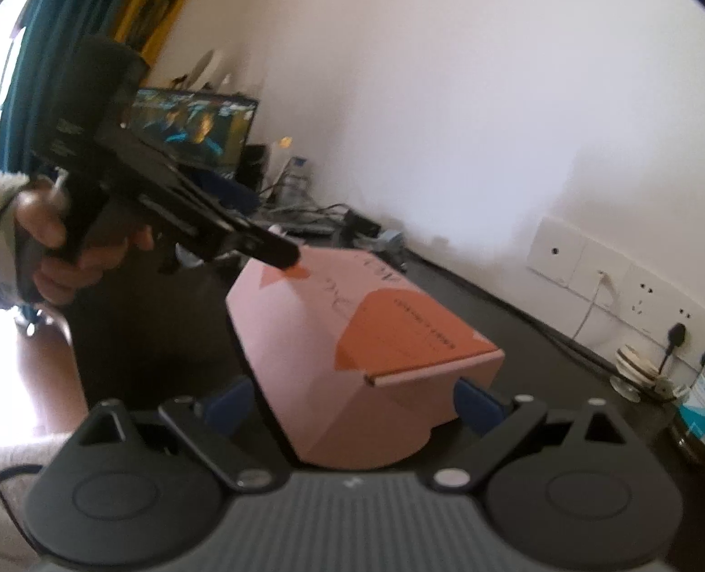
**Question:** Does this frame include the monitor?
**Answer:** Yes

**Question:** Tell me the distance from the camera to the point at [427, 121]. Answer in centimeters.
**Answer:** Approx. 59.4 centimetres

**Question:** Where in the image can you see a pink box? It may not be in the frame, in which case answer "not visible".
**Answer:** [349, 354]

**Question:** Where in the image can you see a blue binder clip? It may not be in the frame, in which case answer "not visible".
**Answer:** not visible

